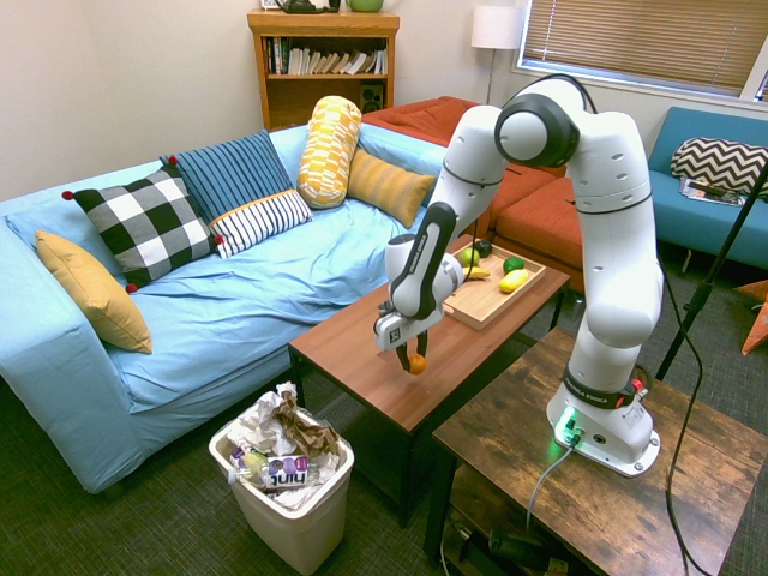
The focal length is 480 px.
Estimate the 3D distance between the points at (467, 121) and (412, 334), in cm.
51.6
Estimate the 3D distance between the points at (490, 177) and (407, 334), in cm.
44.3
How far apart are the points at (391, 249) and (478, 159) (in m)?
0.292
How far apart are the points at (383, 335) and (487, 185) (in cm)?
41.6
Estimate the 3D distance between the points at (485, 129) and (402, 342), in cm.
53.2
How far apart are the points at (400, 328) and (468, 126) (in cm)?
48.6
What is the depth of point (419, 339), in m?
1.181
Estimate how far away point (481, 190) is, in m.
0.844
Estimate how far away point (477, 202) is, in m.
0.854
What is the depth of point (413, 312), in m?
0.950
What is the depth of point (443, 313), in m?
1.185
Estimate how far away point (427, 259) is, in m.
0.898
